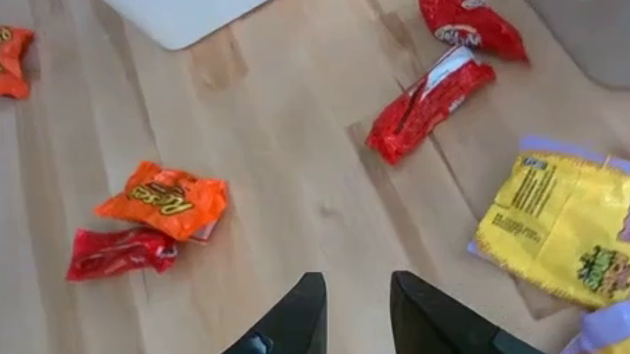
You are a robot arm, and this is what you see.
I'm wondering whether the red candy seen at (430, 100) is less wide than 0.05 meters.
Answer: yes
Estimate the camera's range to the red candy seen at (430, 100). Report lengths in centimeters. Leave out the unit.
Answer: 26.5
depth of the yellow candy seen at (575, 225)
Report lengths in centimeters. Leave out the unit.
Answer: 22.2
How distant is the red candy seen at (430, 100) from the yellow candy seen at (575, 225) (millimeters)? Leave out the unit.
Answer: 104
